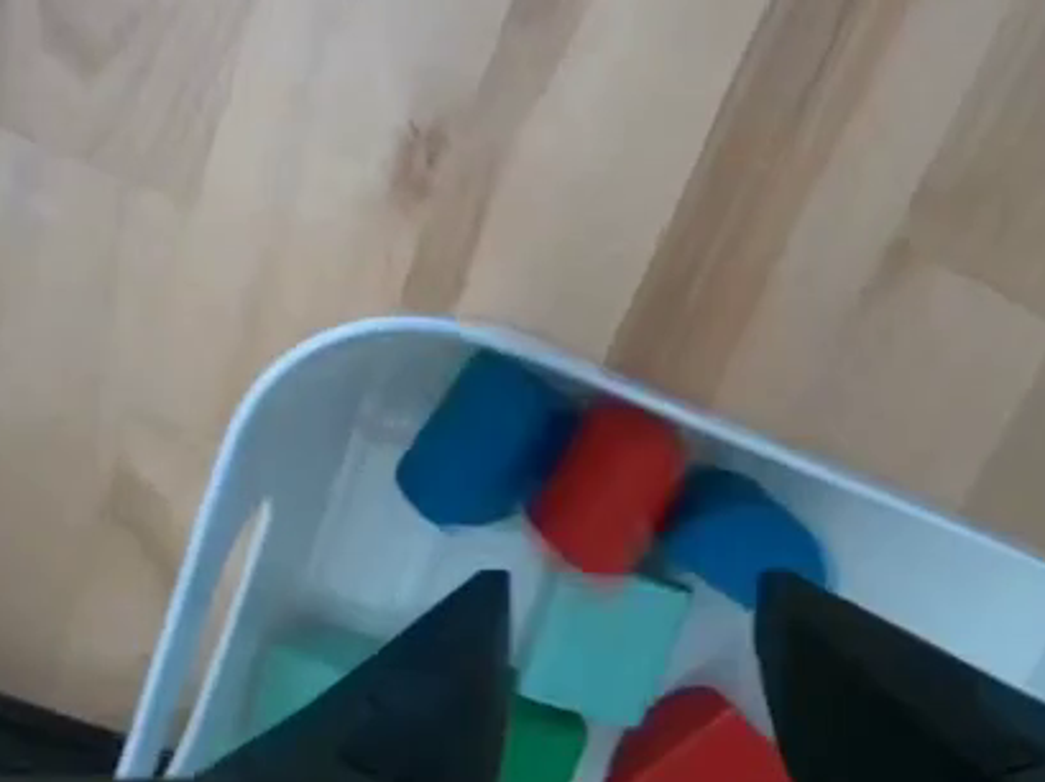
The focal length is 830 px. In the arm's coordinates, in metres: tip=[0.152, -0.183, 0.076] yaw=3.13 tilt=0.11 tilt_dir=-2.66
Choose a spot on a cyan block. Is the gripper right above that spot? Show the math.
Cyan block: pixel (611, 622)
Going straight down, the gripper lands at: (575, 489)
Offset right in the image ≈ 0.009 m
Offset up in the image ≈ -0.035 m
Image right, in the arm's axes = (cos(yaw), sin(yaw)) = (cos(3.13), sin(3.13)) = (-1.000, 0.012)
Image up, in the arm's axes = (-sin(yaw), cos(yaw)) = (-0.012, -1.000)
Move = offset right × image right + offset up × image up = 0.009 × (-1.000, 0.012) + (-0.035) × (-0.012, -1.000) = (-0.009, 0.035) m
Goal = tip + move = (0.152, -0.183) + (-0.009, 0.035) = (0.143, -0.148) m
Length of the move = √((-0.009)² + 0.035²) = 0.036 m
Lined up (within 0.02 m)? 0.036 ≥ 0.02, so no
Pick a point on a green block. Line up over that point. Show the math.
Green block: pixel (545, 744)
Going straight down, the gripper lands at: (575, 489)
Offset right in the image ≈ -0.005 m
Offset up in the image ≈ -0.065 m
Image right, in the arm's axes = (cos(yaw), sin(yaw)) = (cos(3.13), sin(3.13)) = (-1.000, 0.012)
Image up, in the arm's axes = (-sin(yaw), cos(yaw)) = (-0.012, -1.000)
Move = offset right × image right + offset up × image up = -0.005 × (-1.000, 0.012) + (-0.065) × (-0.012, -1.000) = (0.006, 0.065) m
Goal = tip + move = (0.152, -0.183) + (0.006, 0.065) = (0.158, -0.118) m
Length of the move = √(0.006² + 0.065²) = 0.065 m
Lined up before moving (within 0.02 m)? 0.065 ≥ 0.02, so no
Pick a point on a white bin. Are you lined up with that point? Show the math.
White bin: pixel (351, 563)
Going straight down, the gripper lands at: (575, 489)
Offset right in the image ≈ -0.050 m
Offset up in the image ≈ -0.028 m
Image right, in the arm's axes = (cos(yaw), sin(yaw)) = (cos(3.13), sin(3.13)) = (-1.000, 0.012)
Image up, in the arm's axes = (-sin(yaw), cos(yaw)) = (-0.012, -1.000)
Move = offset right × image right + offset up × image up = -0.050 × (-1.000, 0.012) + (-0.028) × (-0.012, -1.000) = (0.050, 0.027) m
Goal = tip + move = (0.152, -0.183) + (0.050, 0.027) = (0.202, -0.156) m
Length of the move = √(0.050² + 0.027²) = 0.057 m
Lined up (within 0.02 m)? 0.057 ≥ 0.02, so no
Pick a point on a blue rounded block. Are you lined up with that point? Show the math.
Blue rounded block: pixel (481, 456)
Going straight down, the gripper lands at: (575, 489)
Offset right in the image ≈ -0.018 m
Offset up in the image ≈ 0.005 m
Image right, in the arm's axes = (cos(yaw), sin(yaw)) = (cos(3.13), sin(3.13)) = (-1.000, 0.012)
Image up, in the arm's axes = (-sin(yaw), cos(yaw)) = (-0.012, -1.000)
Move = offset right × image right + offset up × image up = -0.018 × (-1.000, 0.012) + 0.005 × (-0.012, -1.000) = (0.018, -0.005) m
Goal = tip + move = (0.152, -0.183) + (0.018, -0.005) = (0.170, -0.188) m
Length of the move = √(0.018² + (-0.005)²) = 0.019 m
Lined up (within 0.02 m)? 0.019 < 0.02, so yes
